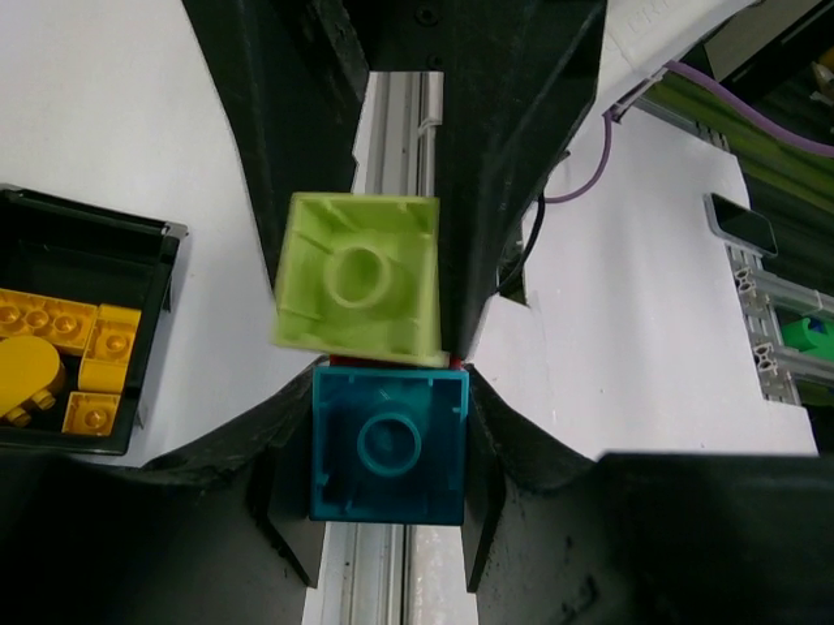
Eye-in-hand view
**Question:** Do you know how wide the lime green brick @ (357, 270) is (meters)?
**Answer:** 0.030 m

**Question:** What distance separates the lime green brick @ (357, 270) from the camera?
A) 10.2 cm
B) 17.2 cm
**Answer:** A)

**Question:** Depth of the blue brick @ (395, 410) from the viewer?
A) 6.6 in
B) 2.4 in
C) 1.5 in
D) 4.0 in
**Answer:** D)

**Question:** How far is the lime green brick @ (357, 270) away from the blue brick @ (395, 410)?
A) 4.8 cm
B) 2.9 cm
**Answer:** B)

